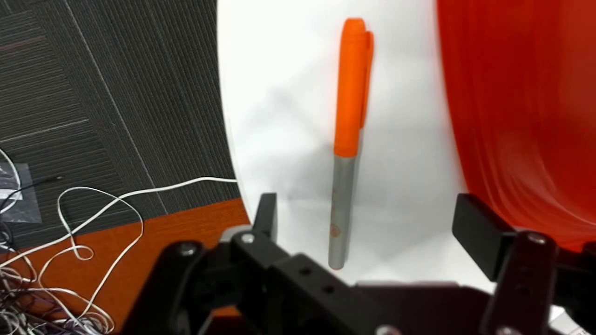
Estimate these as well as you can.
Next: depth of point (x=12, y=191) minus depth of the pen at pixel (x=344, y=149). In mm, please. Answer: 833 mm
Next: depth of point (x=58, y=56) minus depth of point (x=523, y=52). In mm, please. Answer: 700 mm
Next: depth of point (x=210, y=132) minus depth of the plate at pixel (x=512, y=93). In mm, please. Answer: 785 mm
